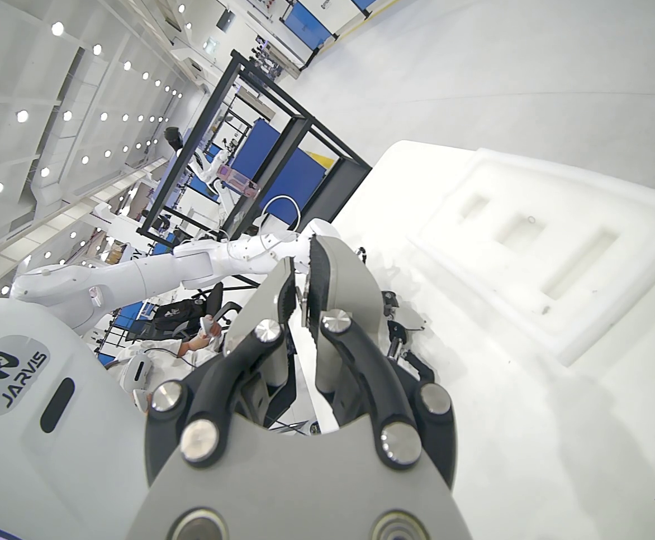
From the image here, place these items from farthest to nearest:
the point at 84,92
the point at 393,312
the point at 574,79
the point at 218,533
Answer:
the point at 84,92 > the point at 574,79 > the point at 393,312 > the point at 218,533

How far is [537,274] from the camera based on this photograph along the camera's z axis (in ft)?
1.091

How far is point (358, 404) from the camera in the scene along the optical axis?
0.248 ft

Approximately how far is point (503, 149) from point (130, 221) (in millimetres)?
6203

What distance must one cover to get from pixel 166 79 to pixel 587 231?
7141 millimetres

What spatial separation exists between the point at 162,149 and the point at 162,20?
2495mm

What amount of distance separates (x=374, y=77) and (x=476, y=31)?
1.167 meters

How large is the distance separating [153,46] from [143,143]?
188.2cm

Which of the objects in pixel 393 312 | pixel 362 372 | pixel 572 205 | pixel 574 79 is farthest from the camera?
pixel 574 79

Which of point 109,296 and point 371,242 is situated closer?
point 109,296

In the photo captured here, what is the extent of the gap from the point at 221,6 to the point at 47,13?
3.673 metres

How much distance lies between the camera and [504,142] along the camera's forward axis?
47.65 inches

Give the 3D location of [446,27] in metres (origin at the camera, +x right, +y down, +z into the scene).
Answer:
(0.970, -1.971, 1.992)

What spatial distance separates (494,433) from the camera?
32.5cm

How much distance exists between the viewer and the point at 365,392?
7.0 centimetres

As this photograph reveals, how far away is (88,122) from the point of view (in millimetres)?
3986

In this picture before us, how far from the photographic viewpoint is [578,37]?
108.2 centimetres

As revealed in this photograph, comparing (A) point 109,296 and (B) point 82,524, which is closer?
(B) point 82,524

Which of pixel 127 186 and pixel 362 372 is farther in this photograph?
pixel 127 186

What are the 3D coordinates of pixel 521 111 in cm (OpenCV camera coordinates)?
(90.8, -73.6, 119.3)

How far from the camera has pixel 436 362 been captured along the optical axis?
417 mm

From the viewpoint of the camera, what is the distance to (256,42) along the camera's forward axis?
16.854 feet

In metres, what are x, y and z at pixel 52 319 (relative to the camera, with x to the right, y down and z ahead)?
(-0.370, 0.068, 0.321)
